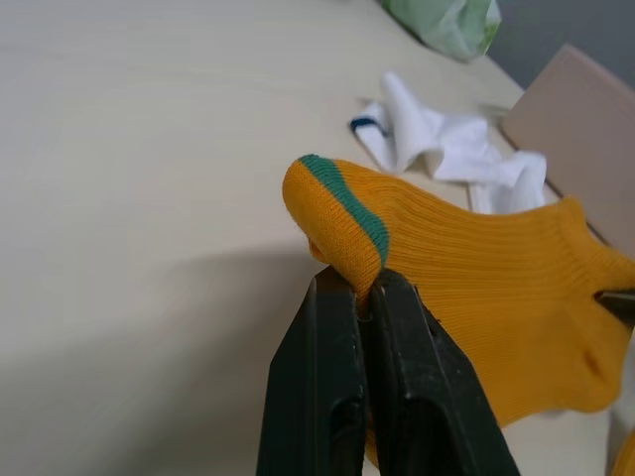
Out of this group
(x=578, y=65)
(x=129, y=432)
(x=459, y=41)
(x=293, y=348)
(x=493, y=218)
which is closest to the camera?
(x=293, y=348)

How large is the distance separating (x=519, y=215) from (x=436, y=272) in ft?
0.174

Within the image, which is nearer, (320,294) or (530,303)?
(320,294)

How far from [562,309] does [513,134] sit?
1.015 ft

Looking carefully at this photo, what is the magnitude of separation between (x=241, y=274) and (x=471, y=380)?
0.349ft

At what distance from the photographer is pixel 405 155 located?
10.11 inches

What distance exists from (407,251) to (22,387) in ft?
0.357

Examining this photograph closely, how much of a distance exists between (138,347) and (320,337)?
0.077 meters

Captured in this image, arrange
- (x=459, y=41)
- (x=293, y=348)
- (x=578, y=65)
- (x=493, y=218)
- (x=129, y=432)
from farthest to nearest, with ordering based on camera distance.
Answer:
(x=459, y=41) → (x=578, y=65) → (x=493, y=218) → (x=129, y=432) → (x=293, y=348)

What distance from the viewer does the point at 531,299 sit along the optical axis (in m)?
0.157

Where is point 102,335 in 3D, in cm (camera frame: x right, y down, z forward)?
(-6.4, 2.9, 11.5)

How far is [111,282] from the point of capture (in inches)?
5.00

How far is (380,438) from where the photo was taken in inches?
2.59

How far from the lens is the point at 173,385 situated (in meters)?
0.115

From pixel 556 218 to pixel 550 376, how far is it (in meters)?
0.067

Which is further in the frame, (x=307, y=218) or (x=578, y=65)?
(x=578, y=65)

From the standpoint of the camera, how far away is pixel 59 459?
9.2 cm

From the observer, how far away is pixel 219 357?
12.8cm

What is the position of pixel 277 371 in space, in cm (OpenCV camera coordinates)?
(-0.7, 2.2, 6.4)

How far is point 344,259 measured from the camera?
79 mm

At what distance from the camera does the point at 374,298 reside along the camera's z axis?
0.250ft

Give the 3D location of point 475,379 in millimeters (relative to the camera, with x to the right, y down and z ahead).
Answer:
(26, 23, 63)

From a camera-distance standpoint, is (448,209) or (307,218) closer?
(307,218)
